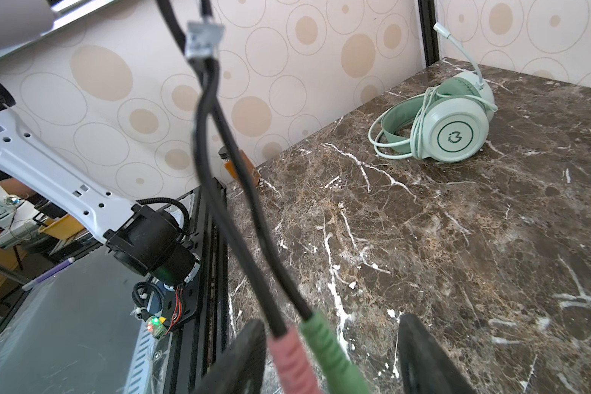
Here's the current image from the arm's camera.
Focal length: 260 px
### Give me the in-plane correction for aiming the gripper at the pink plug near (x=296, y=369). [mm]
11mm to the left / 1mm down

